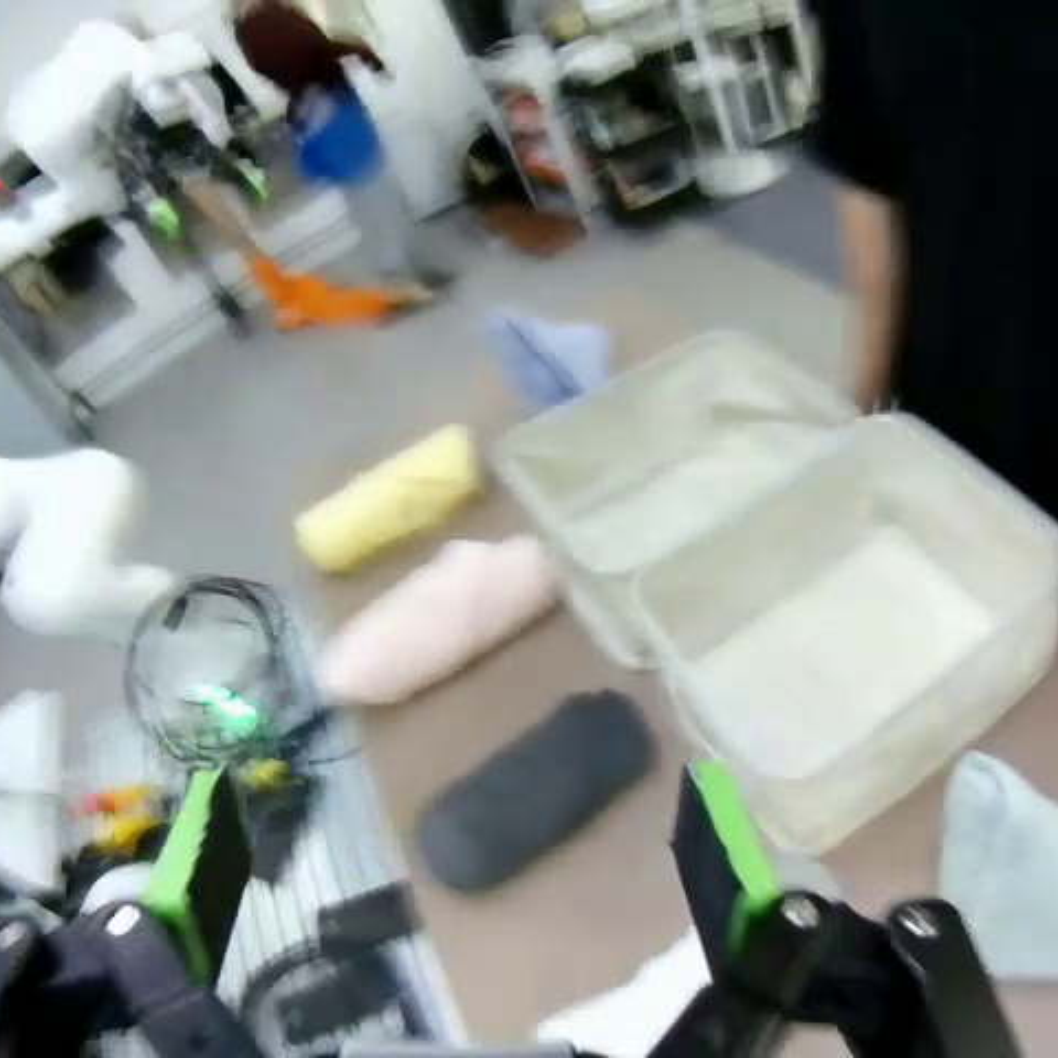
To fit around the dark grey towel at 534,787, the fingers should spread 90 mm.
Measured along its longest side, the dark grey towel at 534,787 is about 210 mm.
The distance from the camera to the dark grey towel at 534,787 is 591 mm.
